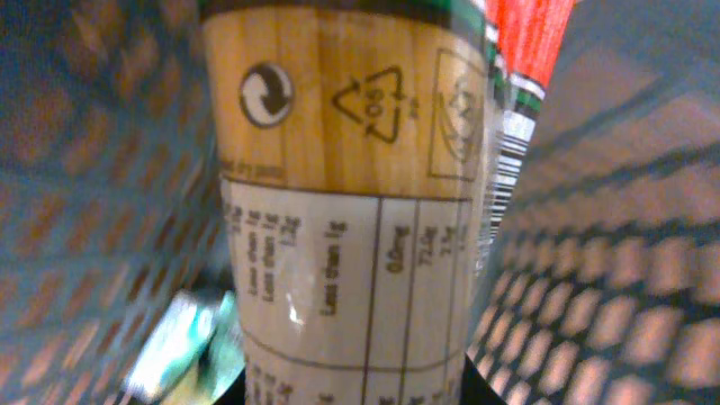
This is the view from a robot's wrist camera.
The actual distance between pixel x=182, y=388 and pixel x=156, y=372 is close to 3 centimetres.
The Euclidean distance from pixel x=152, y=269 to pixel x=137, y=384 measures 10 centimetres.
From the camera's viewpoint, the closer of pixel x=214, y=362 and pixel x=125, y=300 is pixel x=125, y=300.
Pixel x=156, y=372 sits 27 centimetres from the camera.
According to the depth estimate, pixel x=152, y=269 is 24 centimetres from the camera.
